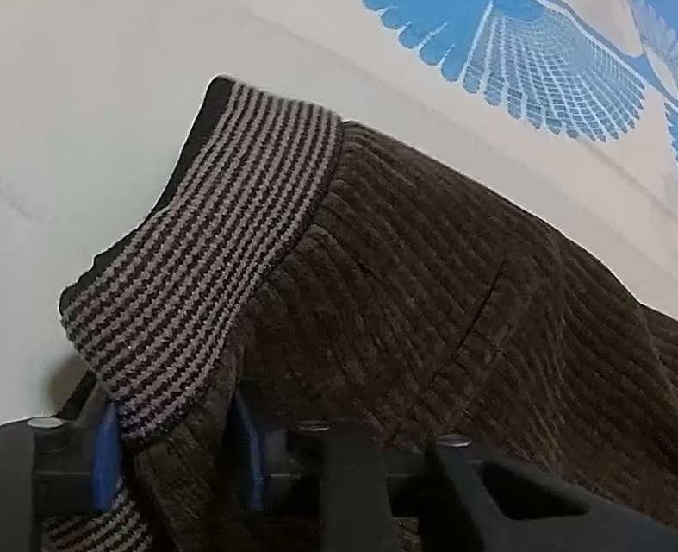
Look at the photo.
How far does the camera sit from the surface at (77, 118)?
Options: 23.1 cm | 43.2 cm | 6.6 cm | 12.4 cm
23.1 cm
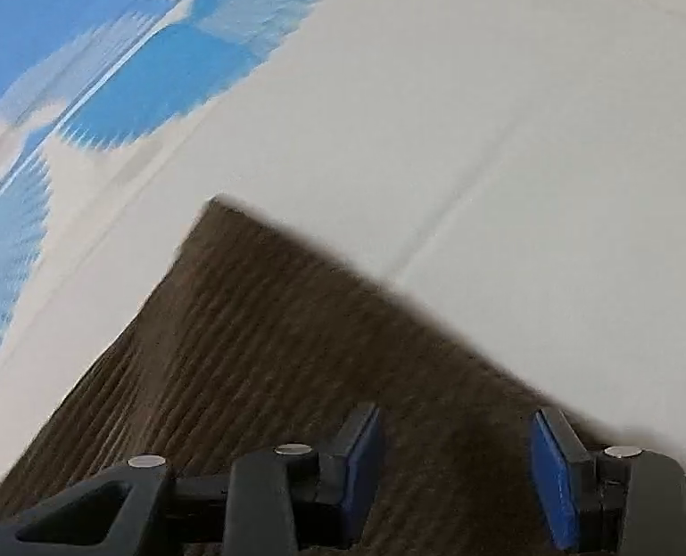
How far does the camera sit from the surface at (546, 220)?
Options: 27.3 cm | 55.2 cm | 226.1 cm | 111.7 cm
27.3 cm
